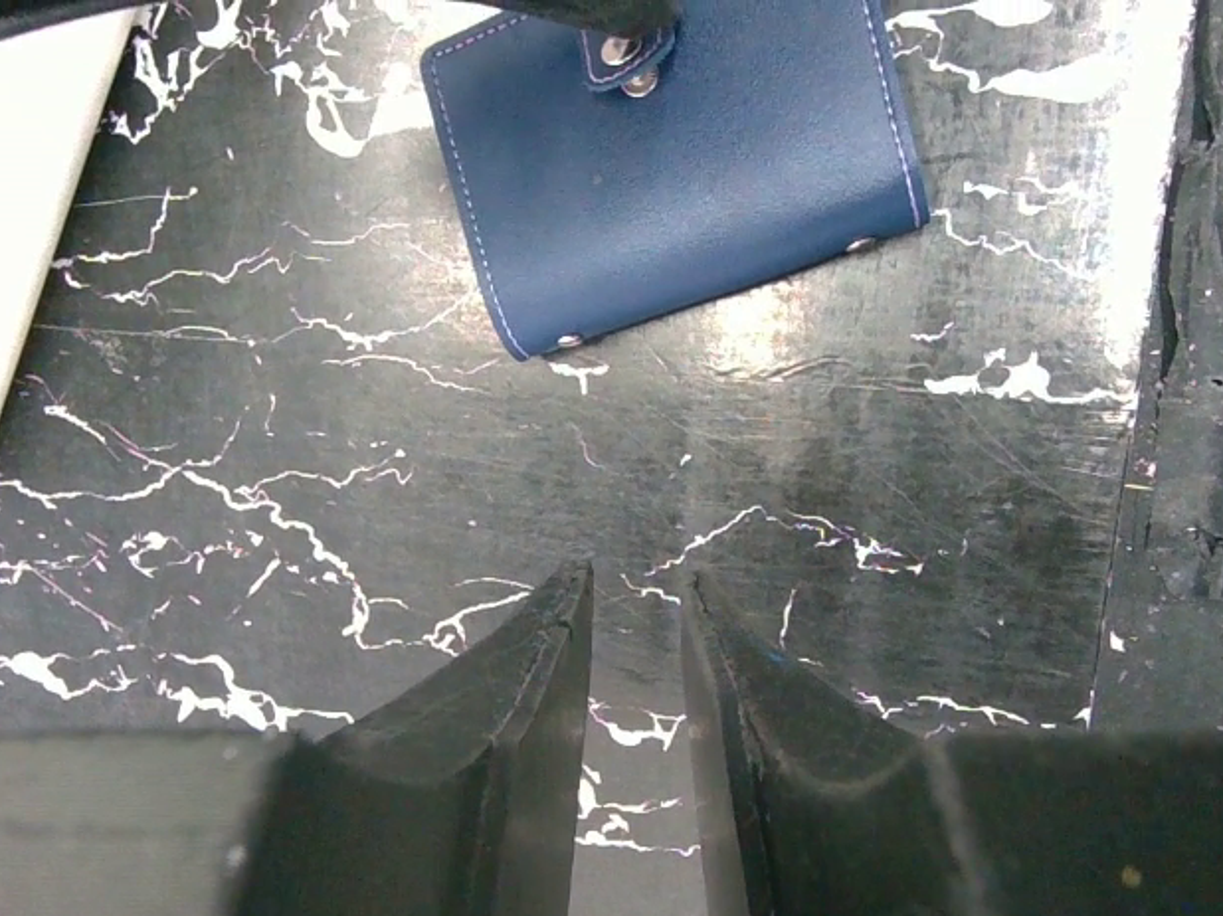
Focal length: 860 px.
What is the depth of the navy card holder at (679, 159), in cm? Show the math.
Actual span ~ 10.3 cm
Opposite edges: (458, 202), (897, 82)
Apparent span = sqrt((897 - 458)**2 + (202 - 82)**2) = 455 px
Distance from the camera = focal length * actual span / apparent span = 860 * 10.3 / 455 = 19.5 cm
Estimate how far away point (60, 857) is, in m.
0.031
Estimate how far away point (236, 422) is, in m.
0.264
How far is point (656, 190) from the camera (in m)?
0.193
